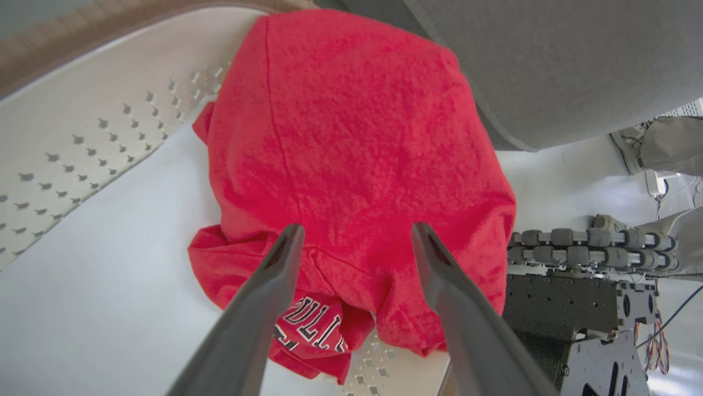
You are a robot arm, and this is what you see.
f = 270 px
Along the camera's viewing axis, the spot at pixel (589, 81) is 19.7cm out.
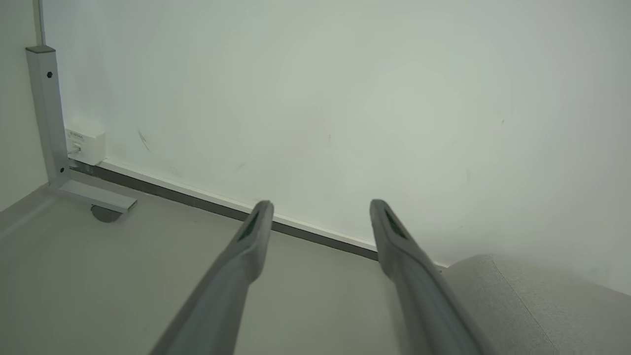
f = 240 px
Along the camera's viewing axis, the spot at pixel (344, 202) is 75.3cm out.
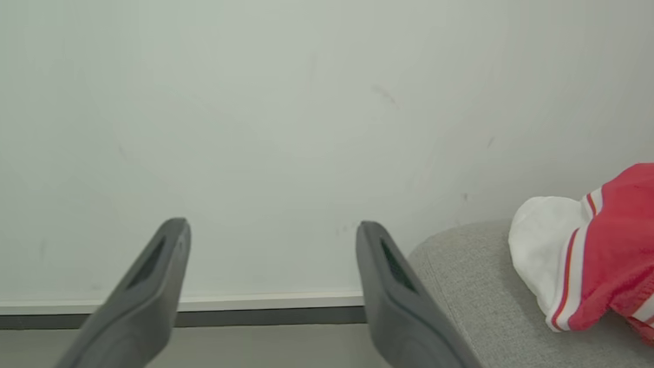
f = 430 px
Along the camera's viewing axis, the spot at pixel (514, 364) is 29.9cm out.
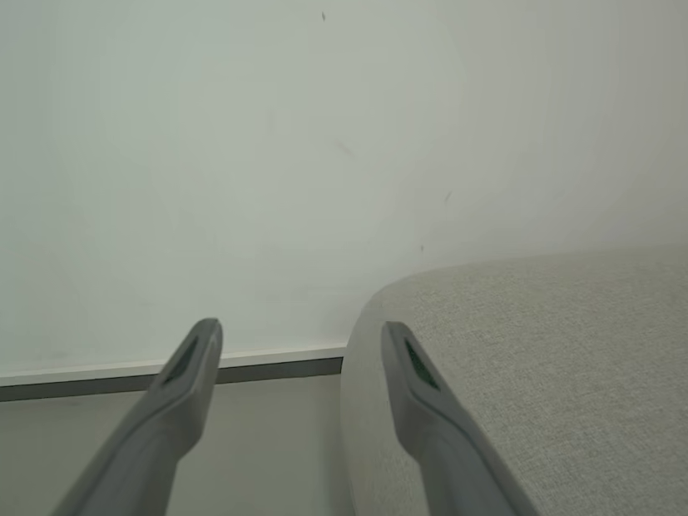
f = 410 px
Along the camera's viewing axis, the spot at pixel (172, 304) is 67.9cm out.
